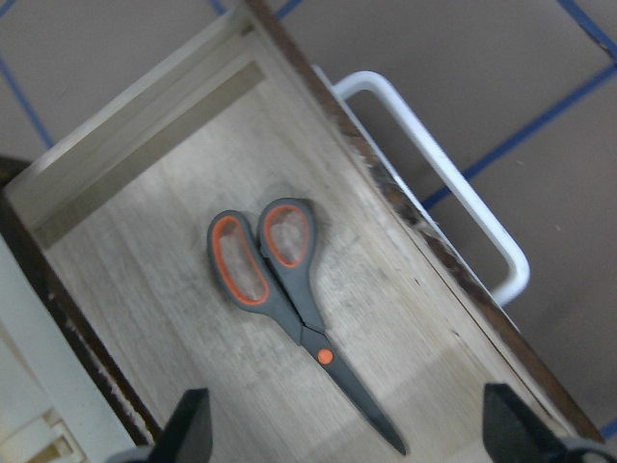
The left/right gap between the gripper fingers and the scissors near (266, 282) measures 42 millimeters to the left.
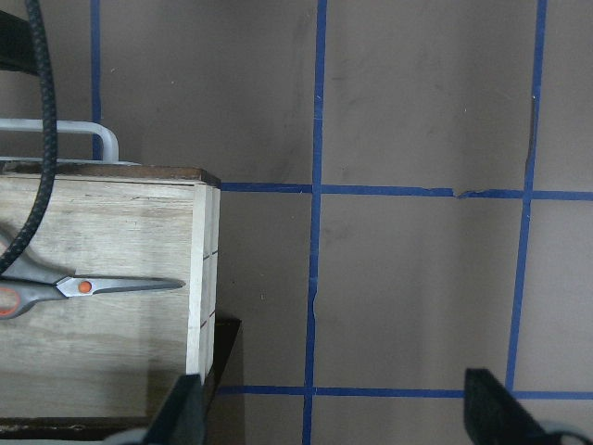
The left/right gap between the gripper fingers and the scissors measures 237 millimeters to the left.
